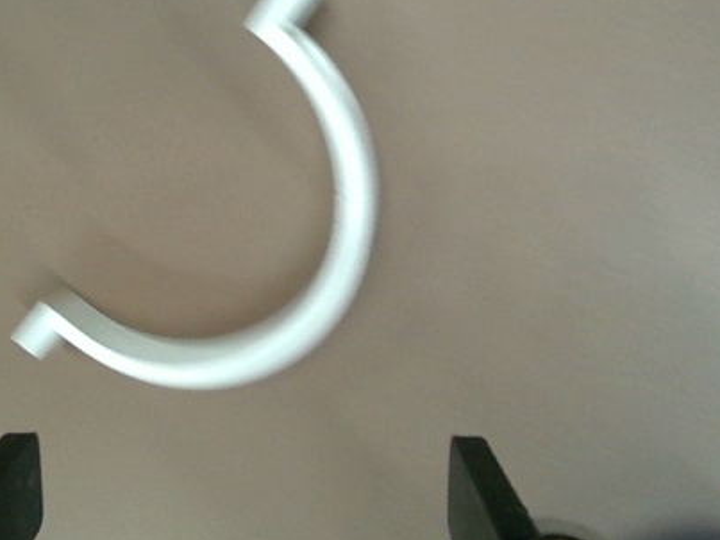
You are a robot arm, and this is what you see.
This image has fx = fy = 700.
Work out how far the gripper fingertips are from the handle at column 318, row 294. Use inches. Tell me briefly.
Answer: Straight-line range from the fingertips to the handle at column 318, row 294: 4.4 in.
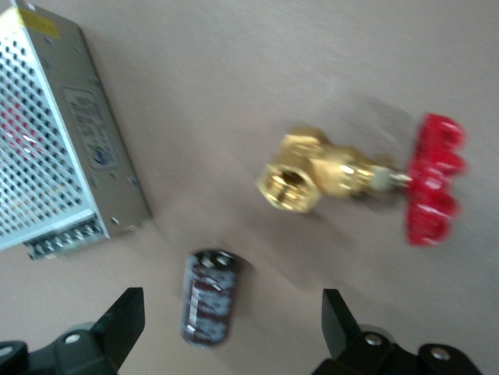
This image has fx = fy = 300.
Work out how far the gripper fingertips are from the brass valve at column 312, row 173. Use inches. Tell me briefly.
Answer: Straight-line range from the fingertips to the brass valve at column 312, row 173: 3.4 in.
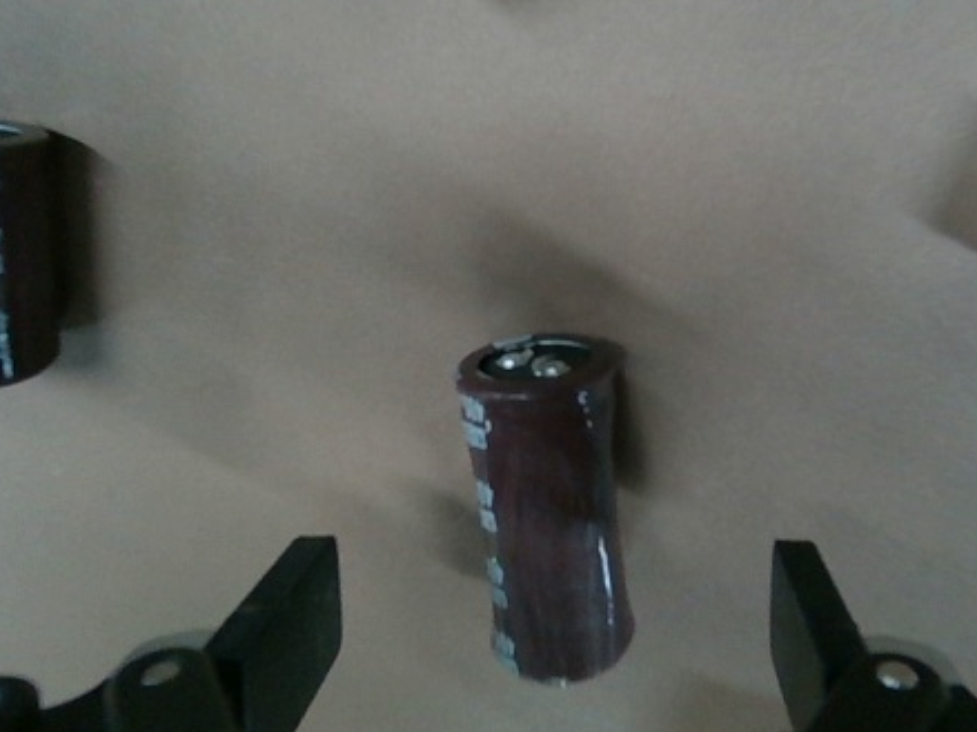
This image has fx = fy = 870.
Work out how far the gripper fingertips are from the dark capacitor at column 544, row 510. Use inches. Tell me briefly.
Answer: Straight-line range from the fingertips to the dark capacitor at column 544, row 510: 0.8 in.
